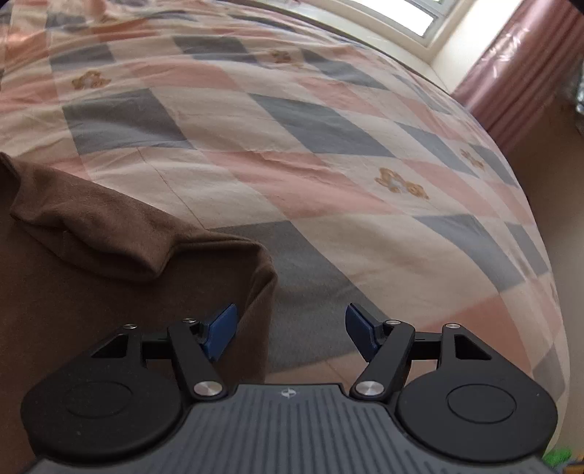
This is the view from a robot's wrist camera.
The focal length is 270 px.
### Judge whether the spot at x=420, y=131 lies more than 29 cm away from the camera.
yes

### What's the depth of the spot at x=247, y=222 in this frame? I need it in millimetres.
Roughly 221 mm from the viewpoint.

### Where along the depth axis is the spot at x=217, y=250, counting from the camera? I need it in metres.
0.20 m from the camera.

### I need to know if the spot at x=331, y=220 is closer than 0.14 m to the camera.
no

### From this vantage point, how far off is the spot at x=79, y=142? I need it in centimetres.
Depth: 22 cm.

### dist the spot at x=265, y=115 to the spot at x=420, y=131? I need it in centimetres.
They're about 35 cm apart.

